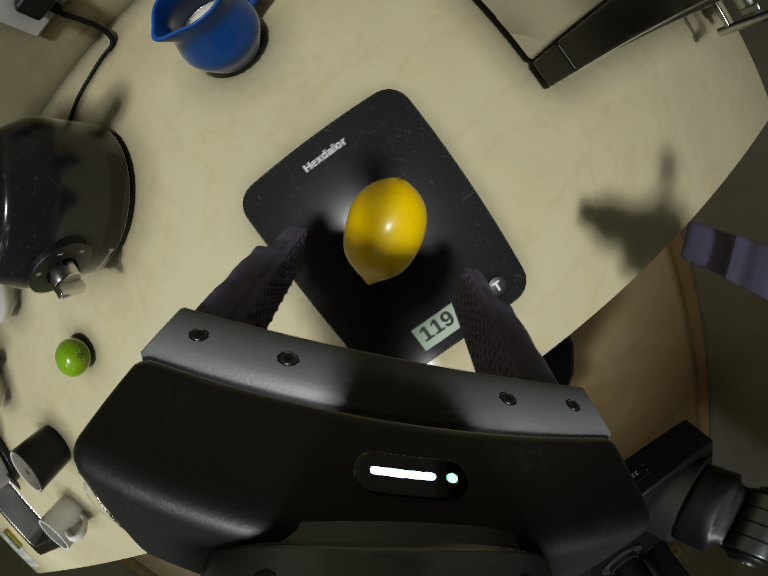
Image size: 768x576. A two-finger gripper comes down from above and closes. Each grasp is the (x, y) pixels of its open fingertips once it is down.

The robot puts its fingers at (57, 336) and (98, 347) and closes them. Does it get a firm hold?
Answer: Yes

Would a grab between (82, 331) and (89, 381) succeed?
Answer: Yes

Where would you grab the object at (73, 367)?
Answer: [[67, 328], [91, 378]]

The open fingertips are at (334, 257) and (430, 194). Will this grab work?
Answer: Yes

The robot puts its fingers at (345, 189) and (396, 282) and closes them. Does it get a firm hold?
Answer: Yes

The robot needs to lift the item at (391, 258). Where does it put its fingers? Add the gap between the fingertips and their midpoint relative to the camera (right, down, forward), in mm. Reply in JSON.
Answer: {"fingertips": [[336, 266], [432, 193]], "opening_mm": 90, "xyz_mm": [0, -43, 247]}

